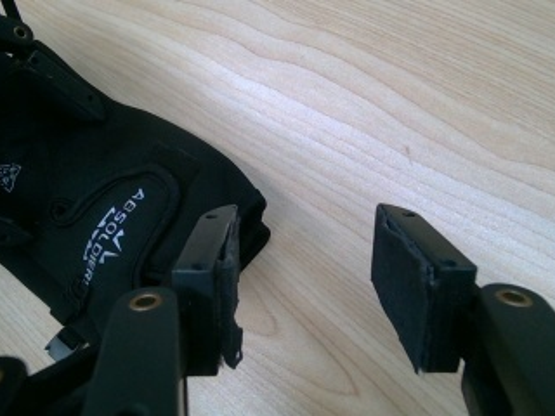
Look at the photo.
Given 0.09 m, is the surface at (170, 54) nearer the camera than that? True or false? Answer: false
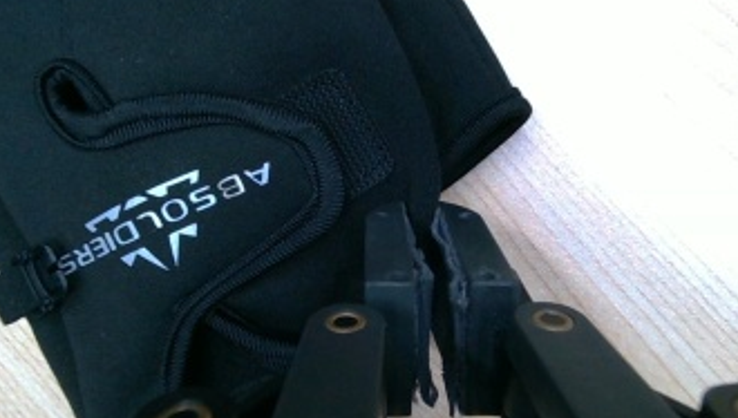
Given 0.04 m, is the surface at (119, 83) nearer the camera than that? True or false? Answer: false
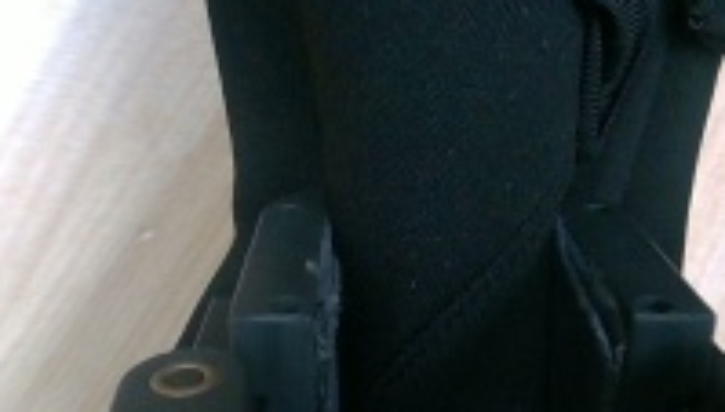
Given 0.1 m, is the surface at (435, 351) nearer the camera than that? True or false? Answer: true
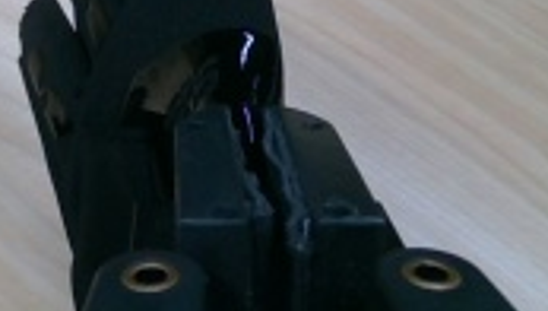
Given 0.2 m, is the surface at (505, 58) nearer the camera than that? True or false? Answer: false
